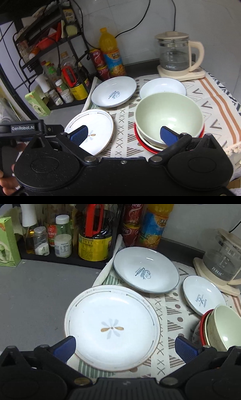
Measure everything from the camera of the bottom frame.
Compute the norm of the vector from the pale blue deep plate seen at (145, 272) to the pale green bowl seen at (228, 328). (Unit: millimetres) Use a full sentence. As the crow flies, the pale blue deep plate seen at (145, 272) to the pale green bowl seen at (228, 328) is 289mm.
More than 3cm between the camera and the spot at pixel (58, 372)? yes
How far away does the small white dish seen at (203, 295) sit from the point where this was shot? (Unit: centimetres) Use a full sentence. The small white dish seen at (203, 295) has a depth from the camera of 44.0cm.
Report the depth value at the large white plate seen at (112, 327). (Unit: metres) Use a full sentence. Relative to the camera, the large white plate seen at (112, 327) sits at a depth of 0.320m.
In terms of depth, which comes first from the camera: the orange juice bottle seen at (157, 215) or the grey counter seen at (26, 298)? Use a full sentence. Between the orange juice bottle seen at (157, 215) and the grey counter seen at (26, 298), the lens is nearest to the grey counter.
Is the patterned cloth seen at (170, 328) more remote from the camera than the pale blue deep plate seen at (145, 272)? no
